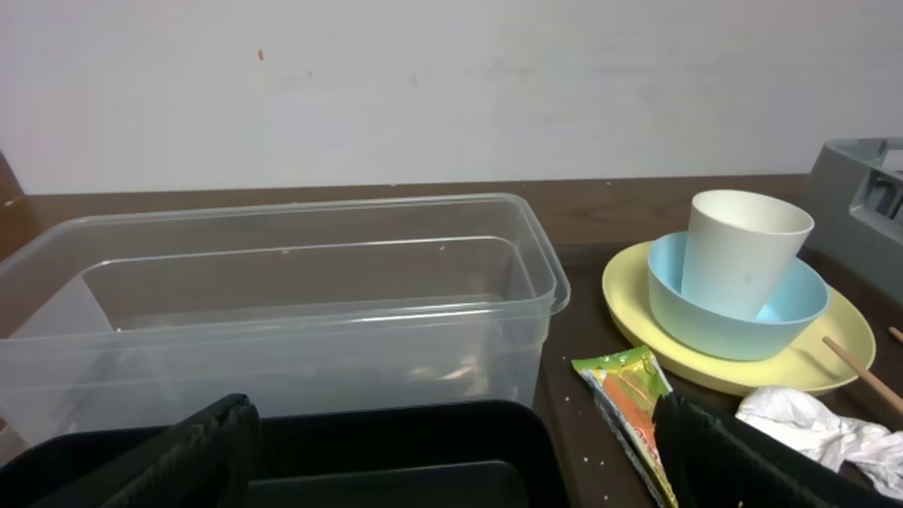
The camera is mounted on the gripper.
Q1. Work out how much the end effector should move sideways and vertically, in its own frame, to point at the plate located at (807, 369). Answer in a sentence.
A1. To center the plate located at (807, 369) on the tool axis, the gripper moves 23.9 cm to the right and 13.2 cm down.

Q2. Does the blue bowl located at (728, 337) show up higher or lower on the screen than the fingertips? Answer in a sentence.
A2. In the image, the blue bowl located at (728, 337) appears higher than the fingertips.

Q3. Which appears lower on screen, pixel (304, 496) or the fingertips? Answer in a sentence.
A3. In the picture, pixel (304, 496) appears lower than the fingertips.

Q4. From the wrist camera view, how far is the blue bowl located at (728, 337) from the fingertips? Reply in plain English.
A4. Straight-line range from the fingertips to the blue bowl: 27.7 cm.

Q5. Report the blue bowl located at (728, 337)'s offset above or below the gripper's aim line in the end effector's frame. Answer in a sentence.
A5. The TCP, moving up or down in the gripper's frame to center on the blue bowl located at (728, 337), needs to go 11.0 cm down.

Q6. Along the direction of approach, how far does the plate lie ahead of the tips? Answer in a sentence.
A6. Depth-wise, along the approach, the plate lies in front of the fingers by 17.2 cm.

